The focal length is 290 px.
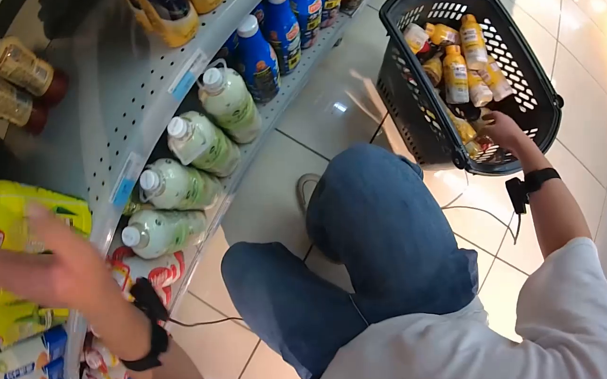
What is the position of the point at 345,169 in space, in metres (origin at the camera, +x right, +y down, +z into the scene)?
(0.054, -0.025, 0.372)

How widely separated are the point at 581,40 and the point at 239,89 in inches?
72.39

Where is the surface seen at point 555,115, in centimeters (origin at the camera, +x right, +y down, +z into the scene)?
(60.4, -17.6, 49.4)

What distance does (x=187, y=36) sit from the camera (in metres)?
0.356

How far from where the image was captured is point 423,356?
244mm

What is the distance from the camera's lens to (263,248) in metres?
0.678

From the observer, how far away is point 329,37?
2.424 ft

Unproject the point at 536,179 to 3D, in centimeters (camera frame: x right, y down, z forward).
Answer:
(37.3, -1.2, 36.2)

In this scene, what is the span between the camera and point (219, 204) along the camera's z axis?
69.8cm

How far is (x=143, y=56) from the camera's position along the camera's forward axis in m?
0.373

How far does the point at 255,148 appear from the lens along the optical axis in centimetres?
74.2

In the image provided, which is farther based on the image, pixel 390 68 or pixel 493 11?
pixel 390 68

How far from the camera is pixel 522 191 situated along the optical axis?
16.18 inches

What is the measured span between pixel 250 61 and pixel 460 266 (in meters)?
0.532

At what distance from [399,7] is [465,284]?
0.580m

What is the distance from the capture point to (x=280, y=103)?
0.724 metres

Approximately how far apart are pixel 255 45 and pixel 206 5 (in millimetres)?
157

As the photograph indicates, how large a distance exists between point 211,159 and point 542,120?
2.545 feet

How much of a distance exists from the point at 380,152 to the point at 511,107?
0.572 meters
